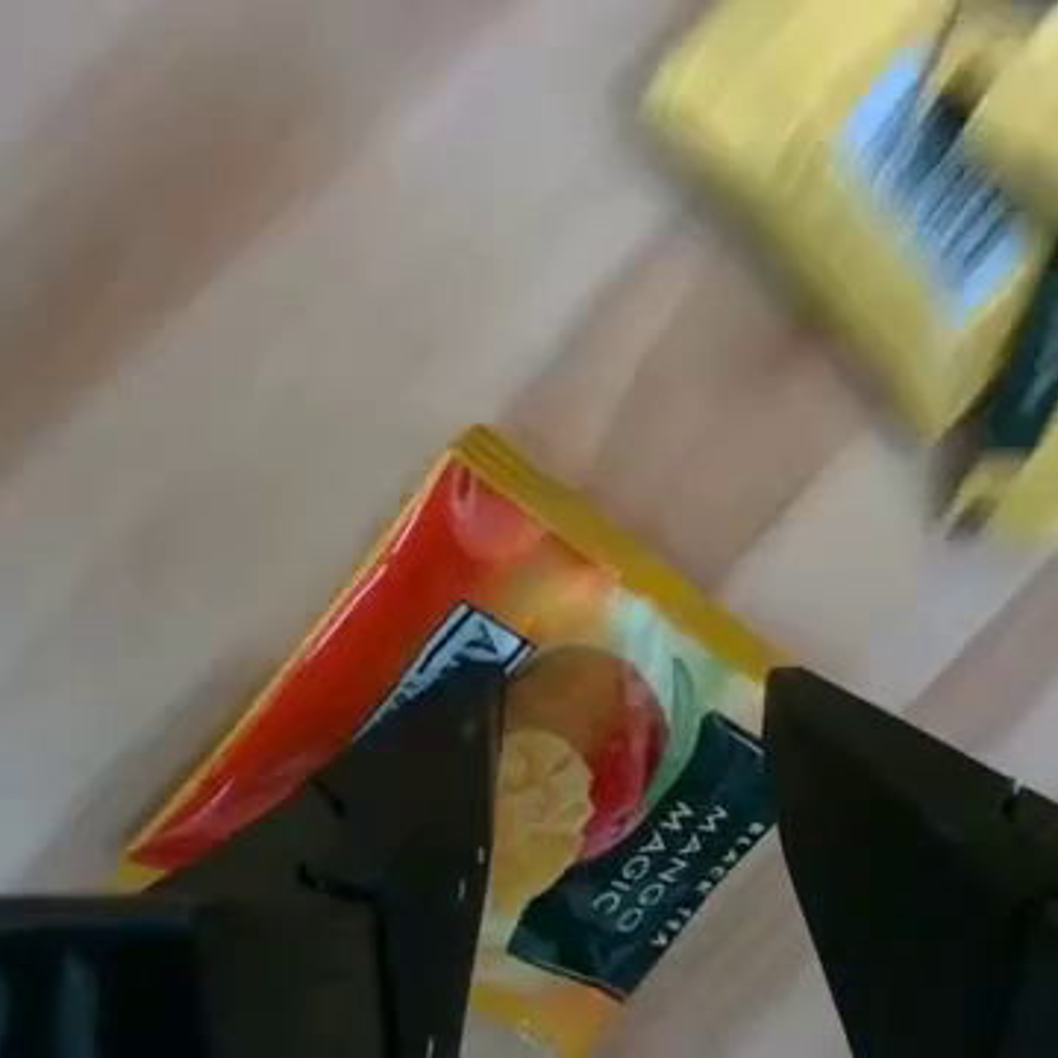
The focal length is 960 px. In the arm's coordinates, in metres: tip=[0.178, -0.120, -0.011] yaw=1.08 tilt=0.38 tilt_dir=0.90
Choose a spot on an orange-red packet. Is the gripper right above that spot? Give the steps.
Orange-red packet: at (606, 742)
Where the gripper would land: (637, 703)
Gap right in the picture ≈ -0.006 m
Gap up in the picture ≈ 0.001 m
Picture right, in the arm's axes = (cos(yaw), sin(yaw)) = (cos(1.08), sin(1.08)) = (0.471, 0.882)
Picture up, in the arm's axes = (-sin(yaw), cos(yaw)) = (-0.882, 0.471)
Move = gap right × picture right + gap up × picture up = -0.006 × (0.471, 0.882) + 0.001 × (-0.882, 0.471) = (-0.004, -0.005) m
Target = tip + move = (0.178, -0.120) + (-0.004, -0.005) = (0.174, -0.125) m
Length of the move = √((-0.004)² + (-0.005)²) = 0.006 m
Lined up (within 0.02 m)? 0.006 < 0.02, so yes
